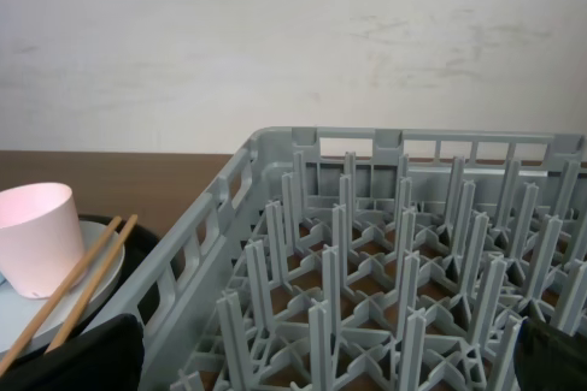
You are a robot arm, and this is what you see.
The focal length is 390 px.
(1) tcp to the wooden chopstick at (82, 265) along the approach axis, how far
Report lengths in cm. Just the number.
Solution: 21.3
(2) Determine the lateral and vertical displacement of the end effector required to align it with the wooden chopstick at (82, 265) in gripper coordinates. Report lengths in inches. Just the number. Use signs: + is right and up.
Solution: [-8.6, -5.1]
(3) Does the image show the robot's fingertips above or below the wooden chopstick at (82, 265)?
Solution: below
